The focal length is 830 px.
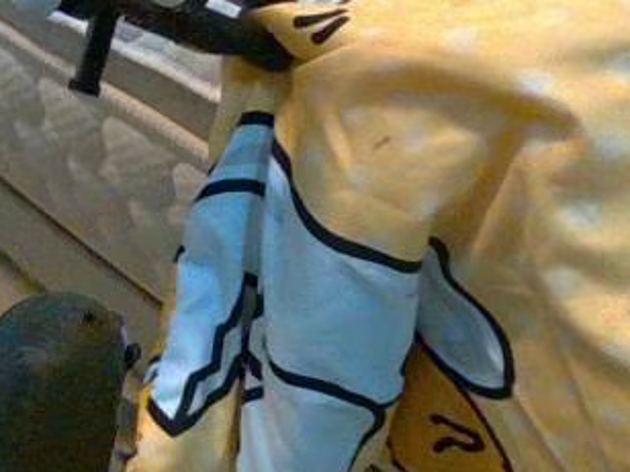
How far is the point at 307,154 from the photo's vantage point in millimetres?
316

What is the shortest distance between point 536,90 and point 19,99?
461 mm

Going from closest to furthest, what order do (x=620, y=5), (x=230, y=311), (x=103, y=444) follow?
(x=103, y=444) → (x=620, y=5) → (x=230, y=311)

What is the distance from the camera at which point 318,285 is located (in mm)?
304

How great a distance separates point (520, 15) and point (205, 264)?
0.170m

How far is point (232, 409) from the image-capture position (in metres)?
0.364

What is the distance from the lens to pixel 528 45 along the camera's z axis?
0.829 feet

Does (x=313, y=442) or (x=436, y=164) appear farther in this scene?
(x=313, y=442)

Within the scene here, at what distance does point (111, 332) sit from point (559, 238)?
0.197 meters

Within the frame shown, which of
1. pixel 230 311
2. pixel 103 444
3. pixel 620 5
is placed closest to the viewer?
pixel 103 444

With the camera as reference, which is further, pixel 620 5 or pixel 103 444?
pixel 620 5

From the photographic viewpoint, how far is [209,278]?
356 mm

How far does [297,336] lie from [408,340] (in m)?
0.043

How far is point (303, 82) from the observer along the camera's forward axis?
0.320m

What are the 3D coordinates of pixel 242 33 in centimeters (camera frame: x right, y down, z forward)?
(-2.8, -7.7, 32.0)

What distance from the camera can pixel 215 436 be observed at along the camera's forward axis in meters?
0.363

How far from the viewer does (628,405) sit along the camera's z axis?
0.256 metres

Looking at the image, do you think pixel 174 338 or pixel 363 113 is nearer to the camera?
pixel 363 113

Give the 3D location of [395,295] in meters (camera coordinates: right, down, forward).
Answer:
(0.029, 0.022, 0.297)

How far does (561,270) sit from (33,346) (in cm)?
21.6

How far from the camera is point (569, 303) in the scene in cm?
26.7

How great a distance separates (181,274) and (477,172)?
15.3cm

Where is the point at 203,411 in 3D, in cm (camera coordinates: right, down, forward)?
(-4.9, 7.7, 36.1)
